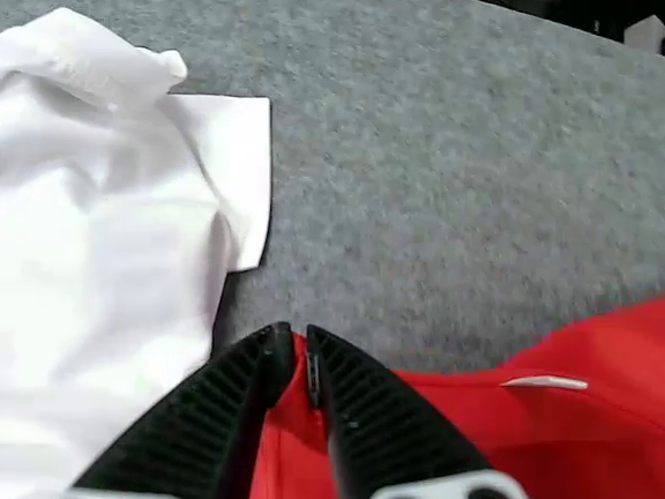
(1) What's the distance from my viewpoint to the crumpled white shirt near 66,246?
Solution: approximately 24.1 centimetres
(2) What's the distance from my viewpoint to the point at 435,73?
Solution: approximately 34.3 centimetres
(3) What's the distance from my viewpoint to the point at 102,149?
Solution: approximately 25.9 centimetres
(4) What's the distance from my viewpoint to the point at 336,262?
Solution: approximately 29.3 centimetres
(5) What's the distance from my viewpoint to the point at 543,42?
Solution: approximately 35.7 centimetres
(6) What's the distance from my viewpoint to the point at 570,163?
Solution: approximately 32.7 centimetres
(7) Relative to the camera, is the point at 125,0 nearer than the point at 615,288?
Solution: no
